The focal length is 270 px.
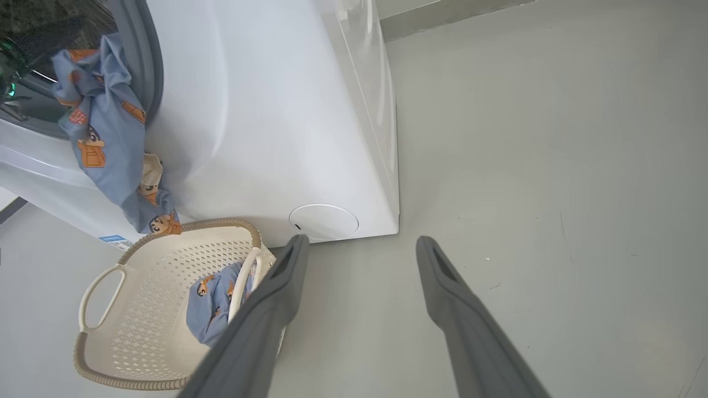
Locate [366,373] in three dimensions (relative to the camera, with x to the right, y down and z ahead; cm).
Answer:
(1.5, 23.2, 34.4)

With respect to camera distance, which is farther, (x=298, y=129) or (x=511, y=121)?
(x=511, y=121)

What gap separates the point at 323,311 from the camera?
0.413 metres

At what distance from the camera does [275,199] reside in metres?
0.371

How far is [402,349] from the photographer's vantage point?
1.141ft

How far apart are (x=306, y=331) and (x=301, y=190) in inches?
8.59

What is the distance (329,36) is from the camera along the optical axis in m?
0.204

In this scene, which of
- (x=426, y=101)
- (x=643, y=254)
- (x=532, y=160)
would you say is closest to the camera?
(x=643, y=254)

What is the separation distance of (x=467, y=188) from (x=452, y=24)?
0.603m

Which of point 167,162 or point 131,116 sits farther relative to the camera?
point 167,162

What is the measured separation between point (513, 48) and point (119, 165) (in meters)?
0.790

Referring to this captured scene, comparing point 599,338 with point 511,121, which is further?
point 511,121

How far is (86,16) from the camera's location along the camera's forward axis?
1.583ft

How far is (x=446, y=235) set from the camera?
423 mm

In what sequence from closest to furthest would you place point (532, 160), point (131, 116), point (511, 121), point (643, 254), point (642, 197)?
point (131, 116)
point (643, 254)
point (642, 197)
point (532, 160)
point (511, 121)

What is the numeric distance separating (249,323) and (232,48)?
0.730 ft

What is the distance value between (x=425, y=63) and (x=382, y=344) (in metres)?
0.674

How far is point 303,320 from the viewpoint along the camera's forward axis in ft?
1.358

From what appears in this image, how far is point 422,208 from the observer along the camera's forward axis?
1.521 ft

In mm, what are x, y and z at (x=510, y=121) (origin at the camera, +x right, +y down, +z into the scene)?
(299, -141, 516)

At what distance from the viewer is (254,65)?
0.223 meters

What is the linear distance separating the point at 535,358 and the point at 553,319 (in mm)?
52

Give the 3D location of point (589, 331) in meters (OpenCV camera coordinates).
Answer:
(0.268, 0.158, 0.297)
